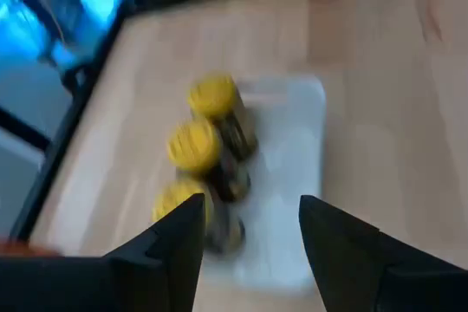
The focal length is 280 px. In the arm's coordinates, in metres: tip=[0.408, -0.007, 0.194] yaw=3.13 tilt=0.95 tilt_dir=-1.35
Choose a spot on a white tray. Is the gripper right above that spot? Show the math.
White tray: at (268, 267)
Going straight down, the gripper lands at: (296, 282)
Error right in the image ≈ -0.025 m
Error up in the image ≈ 0.016 m
Image right, in the arm's axes = (cos(yaw), sin(yaw)) = (cos(3.13), sin(3.13)) = (-1.000, 0.012)
Image up, in the arm's axes = (-sin(yaw), cos(yaw)) = (-0.012, -1.000)
Move = error right * image right + error up * image up = -0.025 * (-1.000, 0.012) + 0.016 * (-0.012, -1.000) = (0.025, -0.016) m
Target = tip + move = (0.408, -0.007) + (0.025, -0.016) = (0.433, -0.023) m
Distance to move = sqrt(0.025^2 + (-0.016)^2) = 0.030 m
Lined up (within 0.02 m)? 0.030 >= 0.02, so no
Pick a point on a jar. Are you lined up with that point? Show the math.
Jar: at (216, 104)
Going straight down, the gripper lands at: (296, 282)
Error right in the image ≈ -0.041 m
Error up in the image ≈ 0.139 m
Image right, in the arm's axes = (cos(yaw), sin(yaw)) = (cos(3.13), sin(3.13)) = (-1.000, 0.012)
Image up, in the arm's axes = (-sin(yaw), cos(yaw)) = (-0.012, -1.000)
Move = error right * image right + error up * image up = -0.041 * (-1.000, 0.012) + 0.139 * (-0.012, -1.000) = (0.039, -0.139) m
Target = tip + move = (0.408, -0.007) + (0.039, -0.139) = (0.447, -0.146) m
Distance to move = sqrt(0.039^2 + (-0.139)^2) = 0.144 m
Lined up (within 0.02 m)? 0.144 >= 0.02, so no
